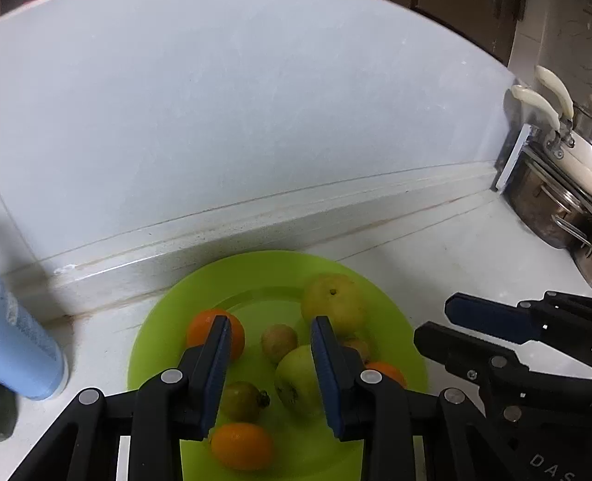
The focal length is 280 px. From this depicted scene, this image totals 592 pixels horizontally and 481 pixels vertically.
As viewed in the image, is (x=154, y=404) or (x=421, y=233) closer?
(x=154, y=404)

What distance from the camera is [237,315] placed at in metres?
0.221

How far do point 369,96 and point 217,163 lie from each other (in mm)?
145

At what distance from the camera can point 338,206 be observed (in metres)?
0.283

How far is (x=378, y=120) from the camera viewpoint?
9.77 inches

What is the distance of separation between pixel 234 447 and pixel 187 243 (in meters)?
0.159

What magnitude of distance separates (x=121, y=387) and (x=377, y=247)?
0.288m

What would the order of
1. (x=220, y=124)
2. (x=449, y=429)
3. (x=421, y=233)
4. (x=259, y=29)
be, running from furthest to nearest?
(x=421, y=233)
(x=220, y=124)
(x=259, y=29)
(x=449, y=429)

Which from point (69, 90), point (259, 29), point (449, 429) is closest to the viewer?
point (449, 429)

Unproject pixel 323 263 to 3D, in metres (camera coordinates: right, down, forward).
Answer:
(0.025, 0.021, 0.255)

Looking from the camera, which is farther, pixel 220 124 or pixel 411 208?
pixel 411 208

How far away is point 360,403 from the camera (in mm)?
71

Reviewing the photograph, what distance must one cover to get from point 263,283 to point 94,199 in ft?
0.500

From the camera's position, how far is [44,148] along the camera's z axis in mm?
117

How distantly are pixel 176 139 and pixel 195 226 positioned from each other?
0.079m

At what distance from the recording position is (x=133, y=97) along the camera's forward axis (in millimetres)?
134

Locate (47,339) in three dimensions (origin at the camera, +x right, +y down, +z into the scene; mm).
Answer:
(-179, 71, 137)

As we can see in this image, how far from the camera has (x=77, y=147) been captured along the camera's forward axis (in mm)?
132

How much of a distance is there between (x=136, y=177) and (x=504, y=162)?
0.634 meters

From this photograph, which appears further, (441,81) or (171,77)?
(441,81)

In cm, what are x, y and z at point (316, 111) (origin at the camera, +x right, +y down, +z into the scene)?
(1.8, -10.3, 21.0)

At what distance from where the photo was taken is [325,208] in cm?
27.6

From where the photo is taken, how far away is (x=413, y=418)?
6.3 centimetres
